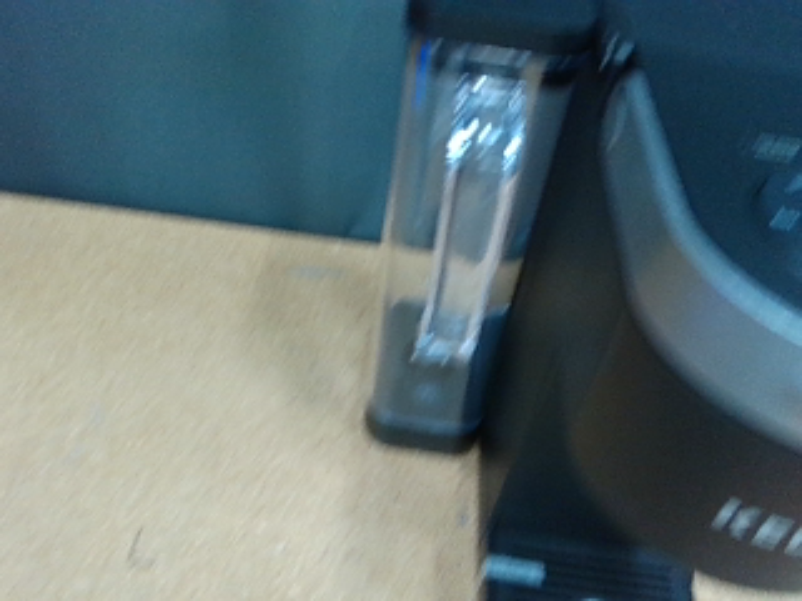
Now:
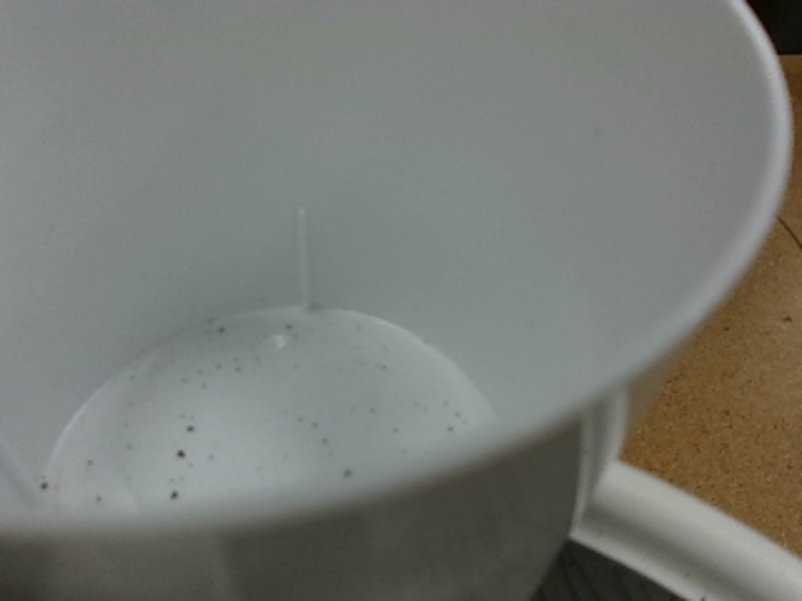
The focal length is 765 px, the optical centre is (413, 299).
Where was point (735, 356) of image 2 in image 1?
out of view
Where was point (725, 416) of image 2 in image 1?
out of view
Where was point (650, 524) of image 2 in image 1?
out of view
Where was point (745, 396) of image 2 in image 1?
out of view
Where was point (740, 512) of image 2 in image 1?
out of view
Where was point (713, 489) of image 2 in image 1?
out of view
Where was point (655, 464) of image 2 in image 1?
out of view
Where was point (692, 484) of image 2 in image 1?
out of view
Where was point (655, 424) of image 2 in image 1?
out of view
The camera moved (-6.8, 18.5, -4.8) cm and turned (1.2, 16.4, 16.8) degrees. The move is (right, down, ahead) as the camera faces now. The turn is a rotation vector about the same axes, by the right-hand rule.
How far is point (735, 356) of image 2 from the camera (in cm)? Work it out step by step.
In image 1: out of view, so can't triangulate
Depth by eye ~ 47.3 cm
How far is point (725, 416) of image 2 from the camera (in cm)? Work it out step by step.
In image 1: out of view, so can't triangulate
Depth by eye ~ 43.3 cm
